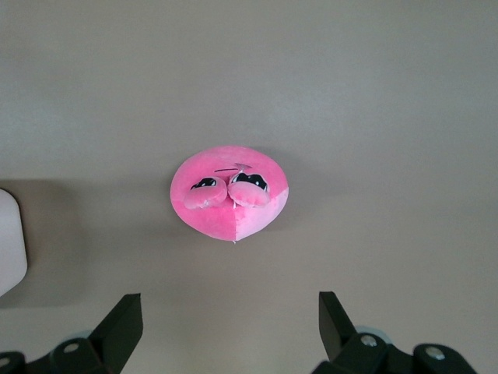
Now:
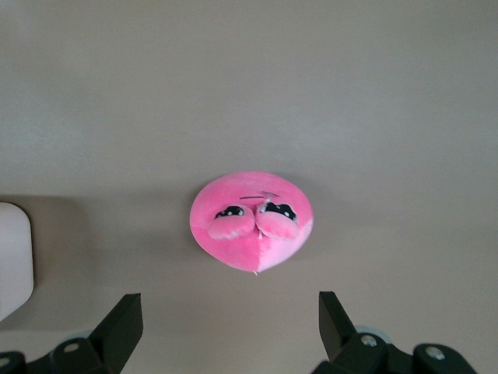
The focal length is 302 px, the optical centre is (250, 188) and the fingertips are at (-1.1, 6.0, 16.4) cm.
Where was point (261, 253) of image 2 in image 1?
[236, 222]
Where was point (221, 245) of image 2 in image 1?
[199, 216]
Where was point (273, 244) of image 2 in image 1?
[247, 213]
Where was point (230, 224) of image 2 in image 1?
[203, 194]
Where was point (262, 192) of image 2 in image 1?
[236, 164]
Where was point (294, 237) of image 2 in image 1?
[264, 204]
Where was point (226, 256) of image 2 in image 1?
[204, 227]
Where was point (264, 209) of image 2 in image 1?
[235, 179]
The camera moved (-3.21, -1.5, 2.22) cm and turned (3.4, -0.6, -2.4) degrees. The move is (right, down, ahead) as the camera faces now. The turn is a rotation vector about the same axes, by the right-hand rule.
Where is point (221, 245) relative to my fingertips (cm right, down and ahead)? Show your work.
Match in image 1: (199, 216)
Lens distortion: small
With the camera's turn undone = (199, 216) rotated by (-3.4, 0.6, 2.4) degrees = (200, 232)
Parallax in x = 200 - 221 = -21 px
Pixels from centre = 200 - 250 = -50 px
Depth = (focal length × move right - pixels from centre × move ahead) / parallax = (302 × (-3.21) - (-50) × 2.22) / (-21) = (-969.42 - (-111)) / (-21) = -858.42 / (-21) = 40.9 cm
Right of the camera = (x - centre x) × depth / focal length = (221 - 250) × 40.9 / 302 = -3.9 cm
Down from the camera = (y - centre y) × depth / focal length = (245 - 188) × 40.9 / 302 = 7.7 cm
Offset = (right, down, depth) - fingertips = (-3.9, 7.7, 40.9) - (-1.1, 6.0, 16.4) = (-2.8, 1.7, 24.5) cm
Would the fingertips close on that exact spot? no
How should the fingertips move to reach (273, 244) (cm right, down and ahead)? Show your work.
Match in image 1: (247, 213)
Lens distortion: small
With the camera's turn undone = (247, 213) rotated by (-3.4, 0.6, 2.4) degrees = (249, 231)
Parallax in x = 249 - 273 = -24 px
Pixels from centre = 249 - 250 = -1 px
Depth = (focal length × move right - pixels from centre × move ahead) / parallax = (302 × (-3.21) - (-1) × 2.22) / (-24) = (-969.42 - (-2.22)) / (-24) = -967.2 / (-24) = 40.3 cm
Right of the camera = (x - centre x) × depth / focal length = (273 - 250) × 40.3 / 302 = 3.1 cm
Down from the camera = (y - centre y) × depth / focal length = (244 - 188) × 40.3 / 302 = 7.5 cm
Offset = (right, down, depth) - fingertips = (3.1, 7.5, 40.3) - (-1.1, 6.0, 16.4) = (4.2, 1.5, 23.9) cm
Would the fingertips close on that exact spot? no
